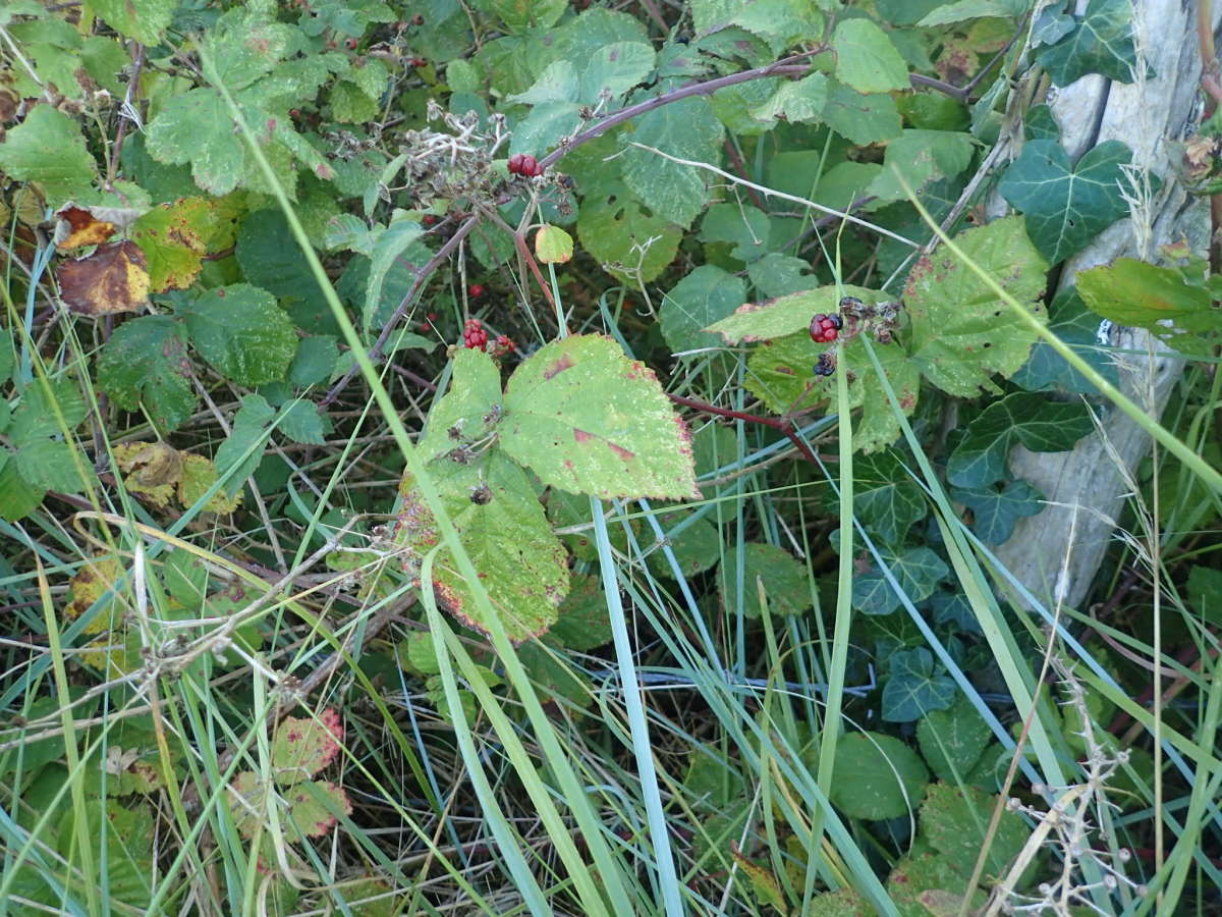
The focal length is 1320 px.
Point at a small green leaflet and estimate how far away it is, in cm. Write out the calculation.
Location: (595, 423)
Endpoints: (514, 374), (698, 491)
Size in pixels = sqrt((698 - 514)^2 + (491 - 374)^2) = 218 px
Real size ≈ 6.6 cm
Distance = focal length * real size / size in pixels = 1320 * 6.6 / 218 = 40.0 cm
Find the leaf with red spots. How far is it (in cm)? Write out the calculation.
Location: (483, 511)
Endpoints: (456, 355), (514, 641)
Size in pixels = sqrt((514 - 456)^2 + (641 - 355)^2) = 292 px
Real size ≈ 9.3 cm
Distance = focal length * real size / size in pixels = 1320 * 9.3 / 292 = 42.0 cm
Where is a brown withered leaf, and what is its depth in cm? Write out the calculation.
Location: (106, 280)
Endpoints: (60, 293), (147, 269)
Size in pixels = sqrt((147 - 60)^2 + (293 - 269)^2) = 90 px
Real size ≈ 3.3 cm
Distance = focal length * real size / size in pixels = 1320 * 3.3 / 90 = 48.4 cm
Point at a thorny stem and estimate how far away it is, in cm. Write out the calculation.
Location: (752, 418)
Endpoints: (667, 392), (818, 457)
Size in pixels = sqrt((818 - 667)^2 + (457 - 392)^2) = 164 px
Real size ≈ 5.9 cm
Distance = focal length * real size / size in pixels = 1320 * 5.9 / 164 = 47.5 cm
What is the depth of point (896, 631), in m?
0.508
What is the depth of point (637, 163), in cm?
52.1
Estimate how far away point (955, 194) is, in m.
0.506
